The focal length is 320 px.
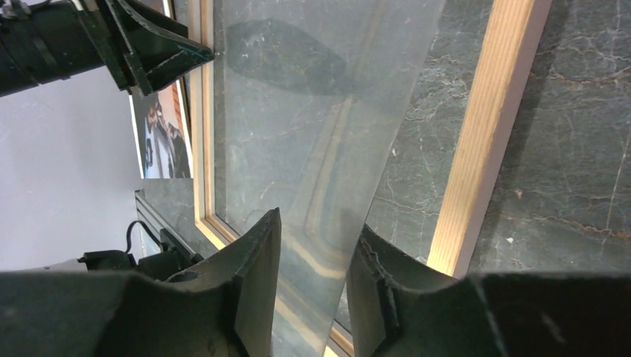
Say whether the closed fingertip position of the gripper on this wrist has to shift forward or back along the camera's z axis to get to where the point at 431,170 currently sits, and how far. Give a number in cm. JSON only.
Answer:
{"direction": "forward", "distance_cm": 3.4}

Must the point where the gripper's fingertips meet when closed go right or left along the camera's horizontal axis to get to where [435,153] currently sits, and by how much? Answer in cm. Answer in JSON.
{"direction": "right", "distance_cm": 7.0}

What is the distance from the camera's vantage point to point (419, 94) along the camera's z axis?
18.2 cm

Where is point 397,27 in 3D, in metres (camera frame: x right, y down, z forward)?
(0.048, -0.088, 0.185)

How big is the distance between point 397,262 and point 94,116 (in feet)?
2.60

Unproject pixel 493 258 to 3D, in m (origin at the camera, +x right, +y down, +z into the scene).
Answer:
(0.093, 0.041, 0.166)

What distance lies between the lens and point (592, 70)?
0.411 feet

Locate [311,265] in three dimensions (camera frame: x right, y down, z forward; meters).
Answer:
(-0.002, 0.076, 0.283)

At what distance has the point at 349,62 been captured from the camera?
216mm

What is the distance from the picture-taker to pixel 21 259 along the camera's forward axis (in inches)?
26.23

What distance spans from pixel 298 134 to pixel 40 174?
26.26 inches

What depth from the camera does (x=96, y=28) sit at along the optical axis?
259mm

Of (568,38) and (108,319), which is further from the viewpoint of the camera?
(568,38)

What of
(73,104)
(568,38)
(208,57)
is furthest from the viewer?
(73,104)

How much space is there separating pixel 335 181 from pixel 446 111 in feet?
0.32

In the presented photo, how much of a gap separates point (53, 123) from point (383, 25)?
0.72 m

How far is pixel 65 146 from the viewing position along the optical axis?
0.67m

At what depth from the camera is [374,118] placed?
20.8cm

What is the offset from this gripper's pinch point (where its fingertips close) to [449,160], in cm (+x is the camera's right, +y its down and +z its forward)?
(7.6, -2.7, 2.5)

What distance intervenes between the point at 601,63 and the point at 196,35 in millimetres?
355

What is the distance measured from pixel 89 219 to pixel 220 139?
0.55 metres

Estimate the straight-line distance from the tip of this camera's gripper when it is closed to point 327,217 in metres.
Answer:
0.11

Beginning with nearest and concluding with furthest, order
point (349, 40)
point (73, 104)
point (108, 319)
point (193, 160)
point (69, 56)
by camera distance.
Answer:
point (108, 319), point (349, 40), point (69, 56), point (193, 160), point (73, 104)

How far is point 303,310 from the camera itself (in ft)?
0.97

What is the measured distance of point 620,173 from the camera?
4.89 inches

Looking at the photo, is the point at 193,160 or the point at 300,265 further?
the point at 193,160
